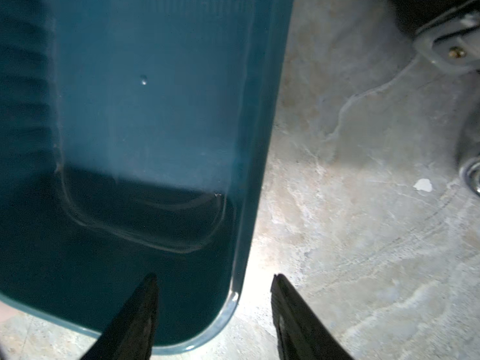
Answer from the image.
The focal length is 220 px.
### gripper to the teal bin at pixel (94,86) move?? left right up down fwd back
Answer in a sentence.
That's 8.3 cm left, 6.4 cm up and 9.8 cm forward.

